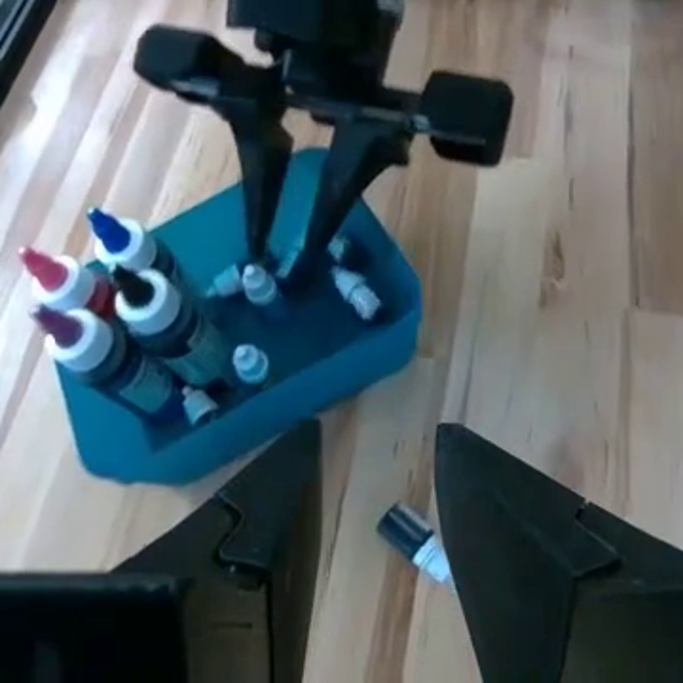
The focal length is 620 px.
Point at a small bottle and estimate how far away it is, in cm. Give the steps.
Pixel: (90, 350)
Opposite edges: (93, 386), (124, 334)
Span in pixels = √((124 − 93)² + (386 − 334)²) = 61 px
Real span ≈ 3.0 cm
Depth = focal length × real span / span in pixels = 620 × 3.0 / 61 = 30.5 cm
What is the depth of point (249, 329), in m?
0.378
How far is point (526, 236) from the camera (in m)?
0.368
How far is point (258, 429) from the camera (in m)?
0.328
